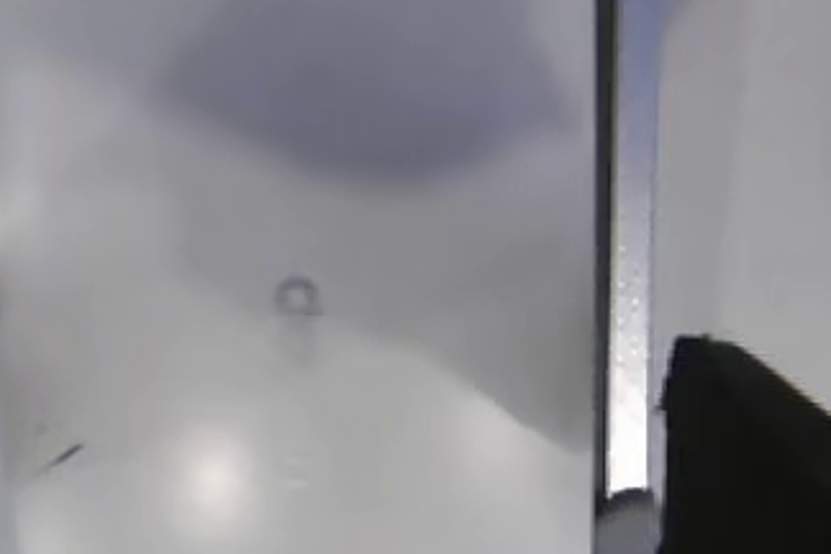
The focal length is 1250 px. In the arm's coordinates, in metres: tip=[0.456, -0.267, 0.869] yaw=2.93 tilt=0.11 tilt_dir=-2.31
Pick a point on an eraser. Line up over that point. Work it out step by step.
Eraser: pixel (275, 180)
Going straight down, the gripper lands at: (299, 371)
Error right in the picture ≈ -0.001 m
Error up in the picture ≈ 0.020 m
Picture right, in the arm's axes = (cos(yaw), sin(yaw)) = (cos(2.93), sin(2.93)) = (-0.978, 0.210)
Picture up, in the arm's axes = (-sin(yaw), cos(yaw)) = (-0.210, -0.978)
Move = error right × picture right + error up × picture up = -0.001 × (-0.978, 0.210) + 0.020 × (-0.210, -0.978) = (-0.003, -0.020) m
Goal = tip + move = (0.456, -0.267) + (-0.003, -0.020) = (0.453, -0.287) m
Distance to move = √((-0.003)² + (-0.020)²) = 0.02022 m
Lined up already (within 0.02 m)? 0.02022 ≥ 0.02, so no
